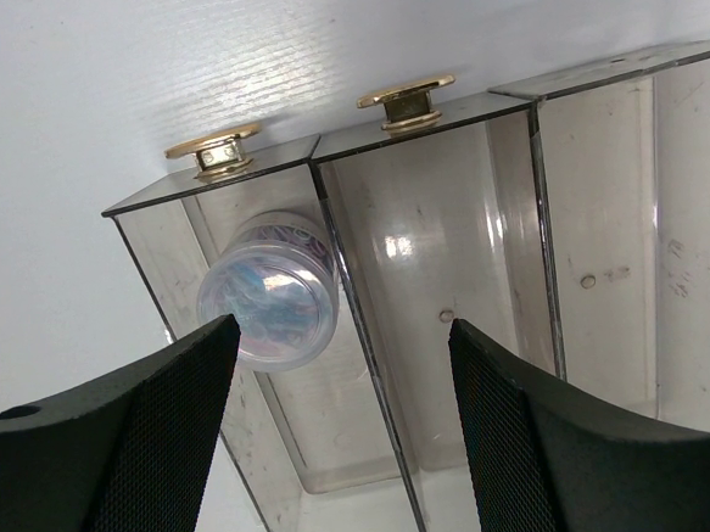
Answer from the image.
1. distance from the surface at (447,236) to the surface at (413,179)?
3.5 cm
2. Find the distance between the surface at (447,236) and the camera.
24.4 cm
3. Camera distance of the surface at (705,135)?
19.3 cm
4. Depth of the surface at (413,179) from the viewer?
23.3 cm
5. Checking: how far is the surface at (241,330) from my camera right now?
20.3 cm
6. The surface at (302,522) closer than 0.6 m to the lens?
yes
